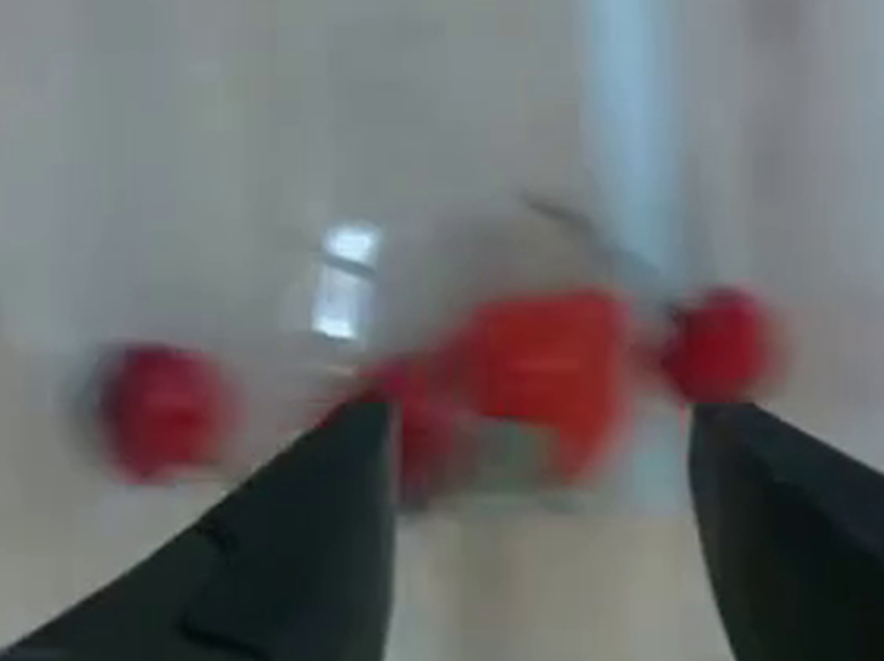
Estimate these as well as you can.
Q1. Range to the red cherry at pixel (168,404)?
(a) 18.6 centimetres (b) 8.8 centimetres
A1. (a) 18.6 centimetres

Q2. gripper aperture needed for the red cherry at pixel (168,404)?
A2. 2.3 centimetres

